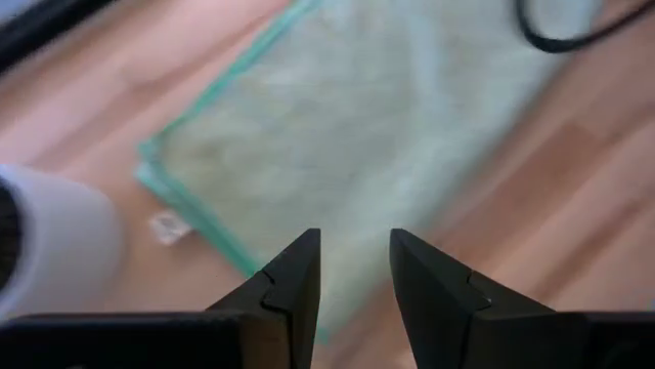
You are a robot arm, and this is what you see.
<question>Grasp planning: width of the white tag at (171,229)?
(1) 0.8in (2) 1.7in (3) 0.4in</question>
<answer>1</answer>
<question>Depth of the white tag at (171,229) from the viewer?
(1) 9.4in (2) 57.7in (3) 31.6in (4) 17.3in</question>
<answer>1</answer>
